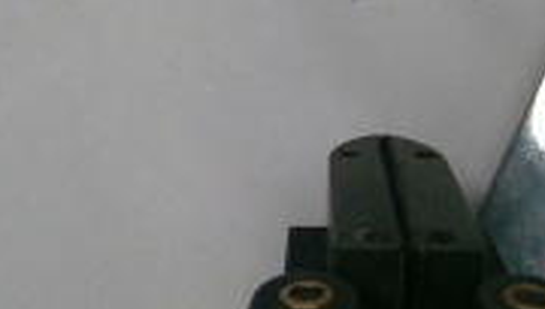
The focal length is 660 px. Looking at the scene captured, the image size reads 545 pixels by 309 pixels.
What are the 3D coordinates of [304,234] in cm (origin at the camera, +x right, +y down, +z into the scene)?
(0.4, 1.1, 8.8)

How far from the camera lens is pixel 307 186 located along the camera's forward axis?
11.5cm

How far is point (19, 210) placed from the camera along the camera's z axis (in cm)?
12.3

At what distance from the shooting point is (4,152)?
0.128 metres

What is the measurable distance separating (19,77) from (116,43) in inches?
0.80

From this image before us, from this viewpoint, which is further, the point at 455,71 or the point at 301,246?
the point at 455,71

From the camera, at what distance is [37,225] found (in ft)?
0.398

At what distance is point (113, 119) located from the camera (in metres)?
0.126

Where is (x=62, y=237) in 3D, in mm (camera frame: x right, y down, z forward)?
(-37, 15, 120)

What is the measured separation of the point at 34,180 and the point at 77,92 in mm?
19

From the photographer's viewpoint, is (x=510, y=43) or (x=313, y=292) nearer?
(x=313, y=292)

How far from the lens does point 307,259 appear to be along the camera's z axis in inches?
3.31

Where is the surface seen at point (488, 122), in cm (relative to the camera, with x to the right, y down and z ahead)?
(3.8, -0.6, 11.3)

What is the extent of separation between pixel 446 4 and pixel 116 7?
66 mm

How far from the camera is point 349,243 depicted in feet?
0.238

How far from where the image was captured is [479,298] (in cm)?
6.7

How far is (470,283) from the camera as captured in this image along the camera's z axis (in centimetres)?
7.1

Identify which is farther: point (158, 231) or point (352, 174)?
point (158, 231)

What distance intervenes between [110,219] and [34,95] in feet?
0.103

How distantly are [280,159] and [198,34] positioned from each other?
31 mm
